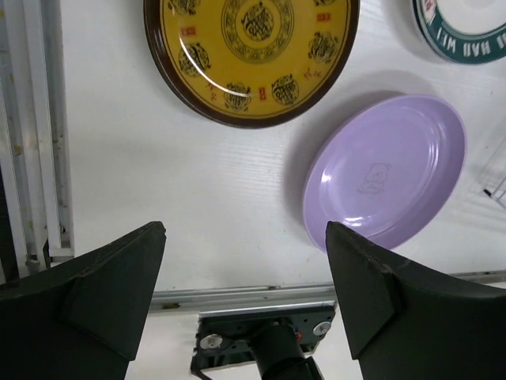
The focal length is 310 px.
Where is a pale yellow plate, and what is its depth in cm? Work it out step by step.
Pixel: (250, 63)
Edges: (156, 64), (344, 64)
Apparent size = 344 − 156 = 188 px
Actual size ≈ 14.3 cm
Distance = focal length × actual size ÷ apparent size = 310 × 14.3 ÷ 188 = 23.6 cm
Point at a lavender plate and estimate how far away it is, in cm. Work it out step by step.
Pixel: (382, 177)
Edges: (307, 228), (463, 124)
Apparent size = √((463 − 307)² + (228 − 124)²) = 187 px
Actual size ≈ 19.2 cm
Distance = focal length × actual size ÷ apparent size = 310 × 19.2 ÷ 187 = 31.8 cm
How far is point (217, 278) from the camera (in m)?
0.36
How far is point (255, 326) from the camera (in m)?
0.42
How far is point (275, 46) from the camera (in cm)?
23.6
